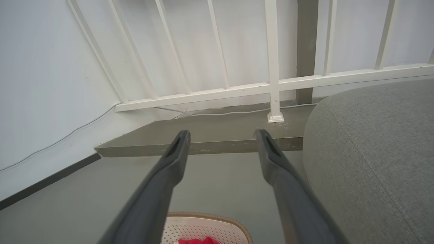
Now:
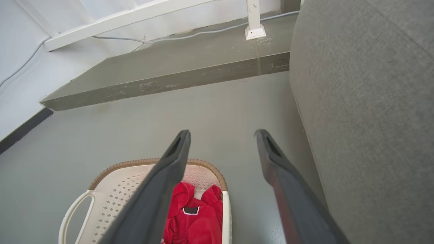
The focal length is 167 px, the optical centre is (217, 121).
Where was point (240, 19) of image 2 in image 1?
[263, 103]
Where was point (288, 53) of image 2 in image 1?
[301, 137]
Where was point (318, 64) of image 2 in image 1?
[320, 159]
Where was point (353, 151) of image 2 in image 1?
[342, 222]
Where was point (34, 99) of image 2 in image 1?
[91, 145]
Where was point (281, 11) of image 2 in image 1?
[296, 101]
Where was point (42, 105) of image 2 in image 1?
[95, 151]
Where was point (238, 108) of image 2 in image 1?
[260, 178]
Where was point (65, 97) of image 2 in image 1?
[117, 147]
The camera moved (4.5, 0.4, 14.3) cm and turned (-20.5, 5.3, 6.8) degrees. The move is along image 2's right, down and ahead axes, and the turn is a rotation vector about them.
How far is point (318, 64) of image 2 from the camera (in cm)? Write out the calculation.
In image 1: (320, 159)
Lens distortion: small
Without the rotation = (320, 159) rotated by (20.5, -5.3, -6.8) degrees = (299, 87)
Shift in y = 87 − 64 = 23 px
Pixels from centre = 87 − 121 = -34 px
Depth = (focal length × move down − pixels from centre × move ahead) / shift = (167 × 0.4 − (-34) × 14.3) / 23 = (66.8 − (-486.2)) / 23 = 553 / 23 = 24.0 cm
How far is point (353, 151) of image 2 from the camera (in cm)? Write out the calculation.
In image 1: (342, 222)
Lens distortion: too large to triangulate
Estimated depth ≈ 16.8 cm
